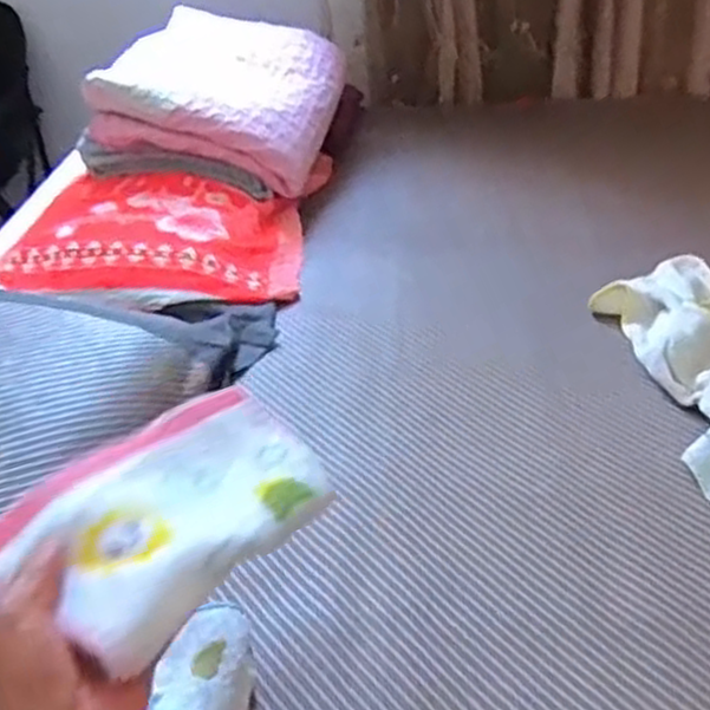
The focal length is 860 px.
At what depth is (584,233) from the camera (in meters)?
1.351

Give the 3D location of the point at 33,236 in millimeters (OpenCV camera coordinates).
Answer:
(-463, -170, 1229)

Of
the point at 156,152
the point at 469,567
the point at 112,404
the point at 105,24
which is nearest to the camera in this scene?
the point at 469,567

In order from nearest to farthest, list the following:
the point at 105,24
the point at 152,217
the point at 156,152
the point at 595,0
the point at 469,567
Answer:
the point at 469,567, the point at 152,217, the point at 156,152, the point at 595,0, the point at 105,24

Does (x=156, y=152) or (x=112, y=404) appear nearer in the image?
(x=112, y=404)

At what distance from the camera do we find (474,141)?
177.8 cm

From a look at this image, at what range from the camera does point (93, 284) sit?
1.089m

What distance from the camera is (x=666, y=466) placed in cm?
84.3

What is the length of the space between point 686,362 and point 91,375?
0.632m

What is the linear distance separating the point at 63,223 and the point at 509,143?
3.327ft

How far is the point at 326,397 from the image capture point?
950 mm

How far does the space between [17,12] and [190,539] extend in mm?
1840

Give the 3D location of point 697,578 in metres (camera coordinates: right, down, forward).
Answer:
(0.298, 0.194, 0.746)

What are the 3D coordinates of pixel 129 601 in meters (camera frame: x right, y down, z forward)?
(-0.109, 0.120, 0.412)

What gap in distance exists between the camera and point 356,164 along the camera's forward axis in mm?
1605

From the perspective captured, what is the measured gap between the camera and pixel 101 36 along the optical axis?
194.1cm

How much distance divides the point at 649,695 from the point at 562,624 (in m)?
0.087

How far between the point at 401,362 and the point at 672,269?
402 mm

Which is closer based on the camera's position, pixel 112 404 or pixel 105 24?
pixel 112 404

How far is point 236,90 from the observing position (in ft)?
4.708

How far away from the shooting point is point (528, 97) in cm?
183.7

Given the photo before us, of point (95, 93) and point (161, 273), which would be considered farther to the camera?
point (95, 93)

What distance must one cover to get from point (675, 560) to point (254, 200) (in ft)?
2.790
